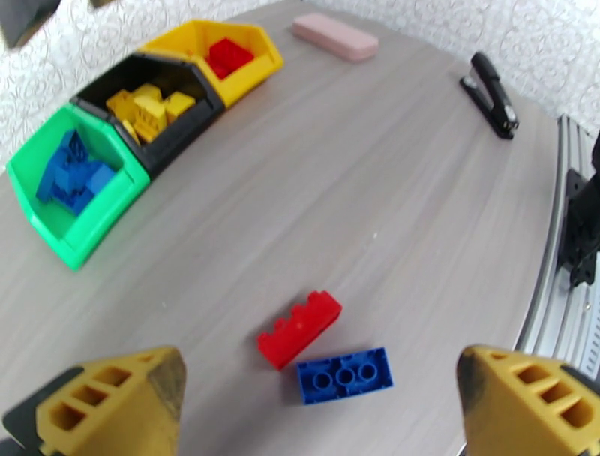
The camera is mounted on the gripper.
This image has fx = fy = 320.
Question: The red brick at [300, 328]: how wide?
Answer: 1.0 in

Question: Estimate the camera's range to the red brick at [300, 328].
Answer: 8.0 in

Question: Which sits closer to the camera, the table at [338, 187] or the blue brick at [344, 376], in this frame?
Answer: The blue brick

